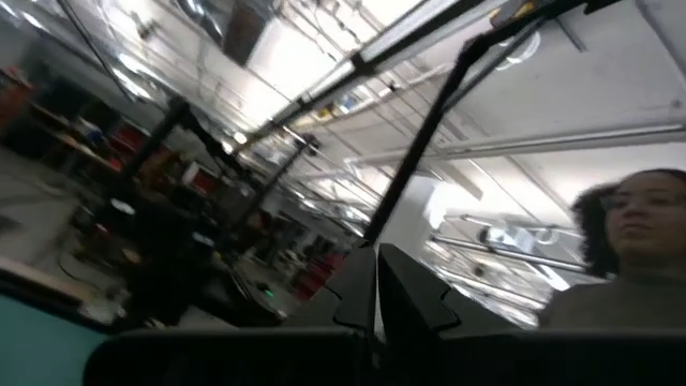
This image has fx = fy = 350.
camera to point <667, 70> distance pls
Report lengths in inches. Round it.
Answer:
Around 76in.
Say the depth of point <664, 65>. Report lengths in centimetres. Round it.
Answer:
I'd estimate 193cm.
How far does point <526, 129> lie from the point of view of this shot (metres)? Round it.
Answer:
Its depth is about 2.78m.
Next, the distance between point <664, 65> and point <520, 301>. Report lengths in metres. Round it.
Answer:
~3.09m
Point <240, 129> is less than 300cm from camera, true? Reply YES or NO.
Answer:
NO
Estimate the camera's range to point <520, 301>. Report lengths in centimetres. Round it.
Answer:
Point <520, 301> sits about 423cm away.
